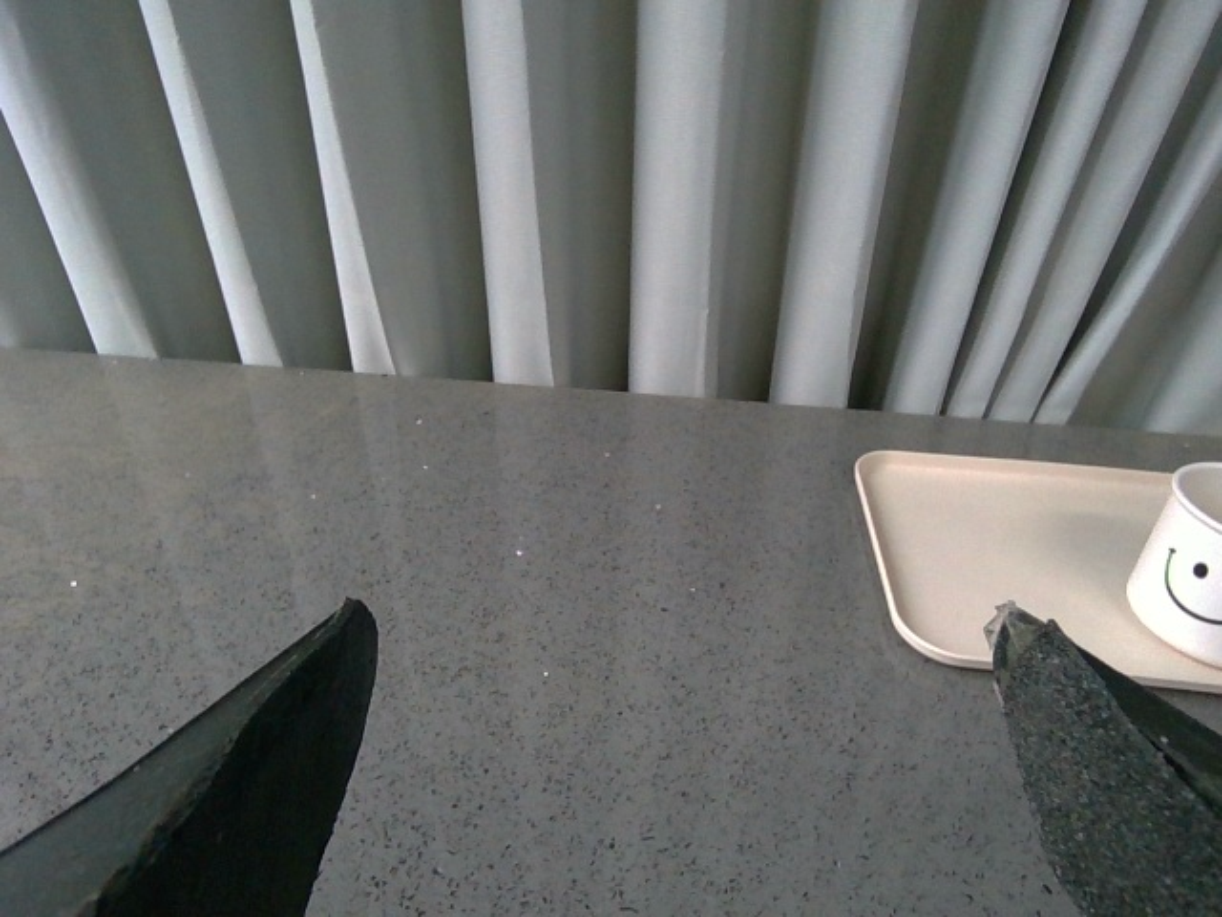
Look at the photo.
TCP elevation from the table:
0.24 meters.
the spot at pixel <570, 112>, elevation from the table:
0.23 meters.
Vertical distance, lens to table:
0.31 meters.
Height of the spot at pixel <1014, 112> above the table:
0.25 meters.
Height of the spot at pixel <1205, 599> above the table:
0.04 meters.
